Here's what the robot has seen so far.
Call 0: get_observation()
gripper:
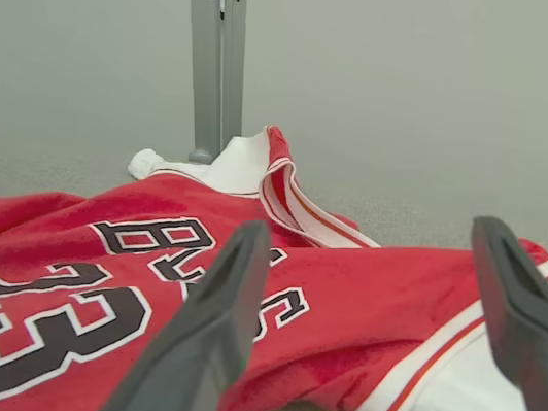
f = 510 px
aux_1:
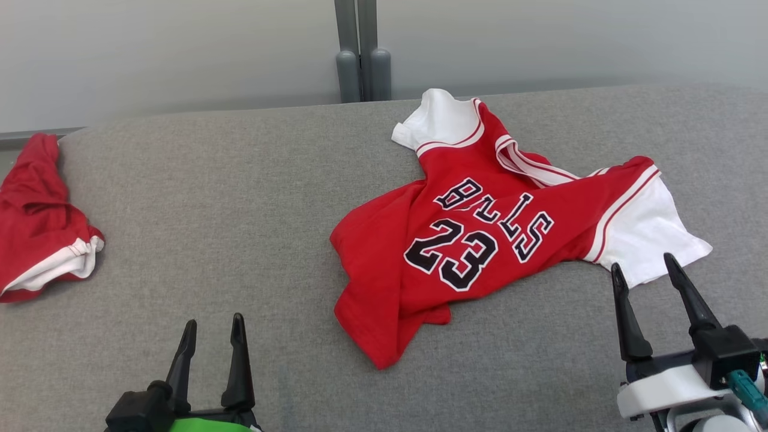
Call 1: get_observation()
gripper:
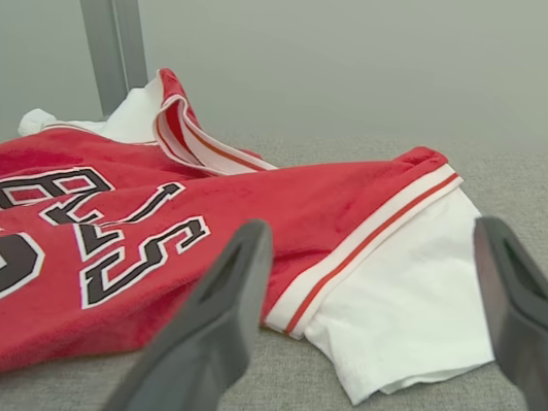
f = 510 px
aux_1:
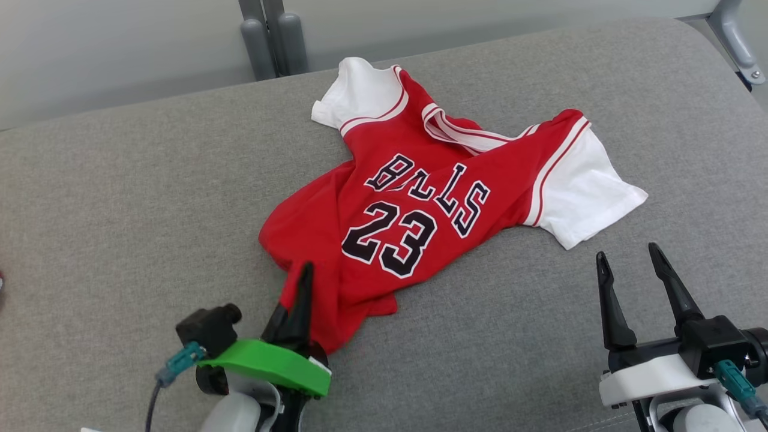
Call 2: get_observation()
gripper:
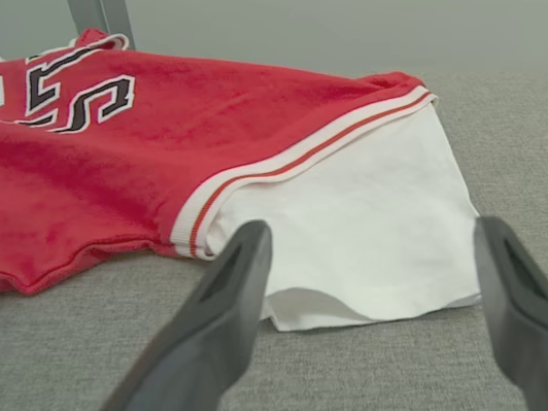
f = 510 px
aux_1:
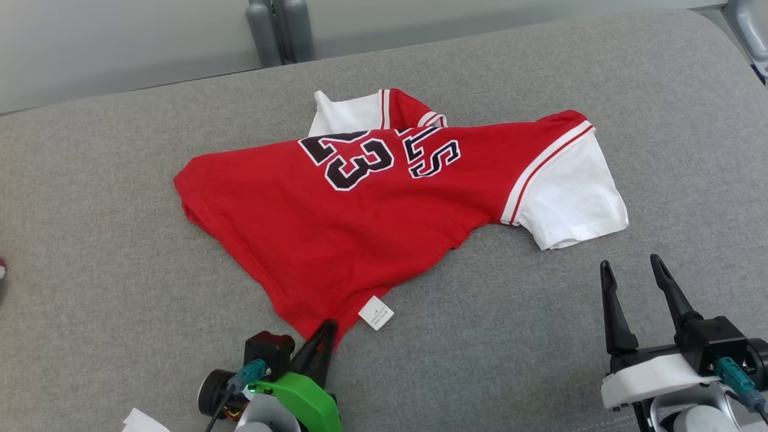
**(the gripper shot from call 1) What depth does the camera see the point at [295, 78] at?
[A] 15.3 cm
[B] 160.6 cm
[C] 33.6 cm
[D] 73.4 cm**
D

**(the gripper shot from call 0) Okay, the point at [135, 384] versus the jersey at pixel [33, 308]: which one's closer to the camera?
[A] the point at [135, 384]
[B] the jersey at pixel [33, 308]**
A

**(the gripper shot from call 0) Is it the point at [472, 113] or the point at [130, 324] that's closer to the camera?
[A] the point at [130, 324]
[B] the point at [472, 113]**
A

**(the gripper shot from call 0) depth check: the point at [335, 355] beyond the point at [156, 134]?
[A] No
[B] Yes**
A

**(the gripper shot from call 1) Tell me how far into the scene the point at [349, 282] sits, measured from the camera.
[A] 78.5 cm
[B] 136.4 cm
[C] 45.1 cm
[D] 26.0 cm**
D

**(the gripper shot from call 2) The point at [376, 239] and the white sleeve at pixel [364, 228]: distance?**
0.8 cm

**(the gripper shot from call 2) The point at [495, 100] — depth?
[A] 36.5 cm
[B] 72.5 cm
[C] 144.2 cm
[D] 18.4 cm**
A

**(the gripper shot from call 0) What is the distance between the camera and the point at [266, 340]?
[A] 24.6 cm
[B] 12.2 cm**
A

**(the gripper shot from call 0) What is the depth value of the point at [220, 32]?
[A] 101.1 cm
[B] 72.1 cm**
B

